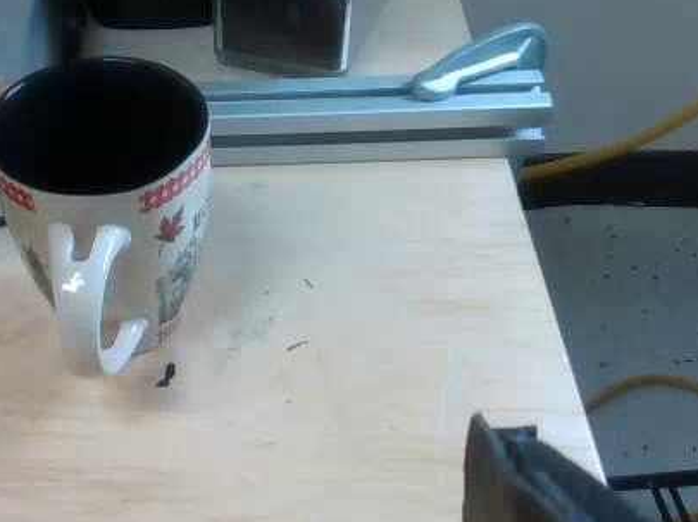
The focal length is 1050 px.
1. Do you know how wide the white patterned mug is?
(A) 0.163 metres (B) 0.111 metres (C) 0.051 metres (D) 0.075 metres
D
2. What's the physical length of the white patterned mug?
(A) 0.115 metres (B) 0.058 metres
A
